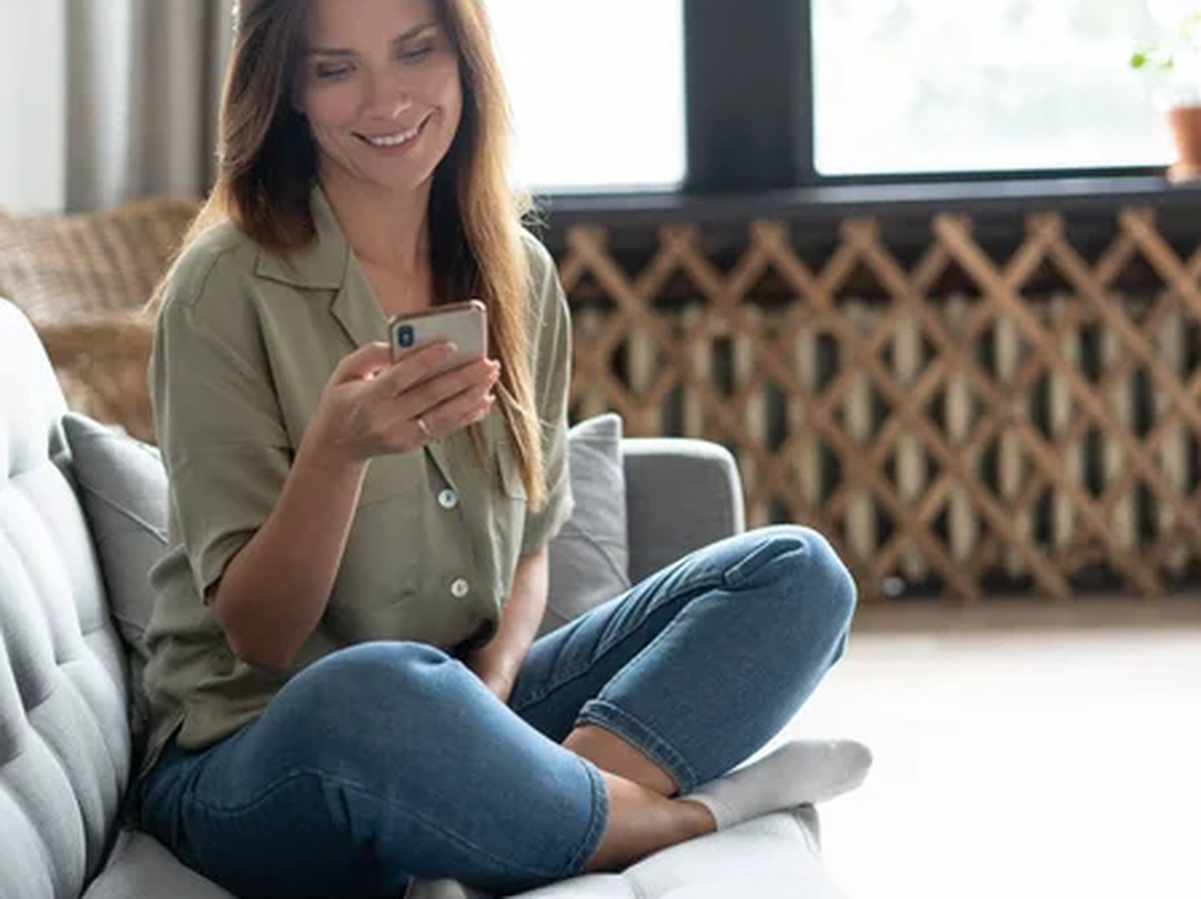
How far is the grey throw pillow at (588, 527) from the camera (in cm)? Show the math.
Opposite edges: (605, 414), (583, 614)
True size ~ 18.2 cm
Size in pixels = sqrt((605 - 583)**2 + (614 - 414)**2) = 201 px
Focal length ~ 2320 px
Distance = focal length * true size / size in pixels = 2320 * 18.2 / 201 = 210.1 cm
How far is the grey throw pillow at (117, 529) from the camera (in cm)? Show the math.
Opposite edges: (70, 411), (140, 652)
True size ~ 20.5 cm
Size in pixels = sqrt((140 - 70)**2 + (652 - 411)**2) = 251 px
Distance = focal length * true size / size in pixels = 2320 * 20.5 / 251 = 189.5 cm
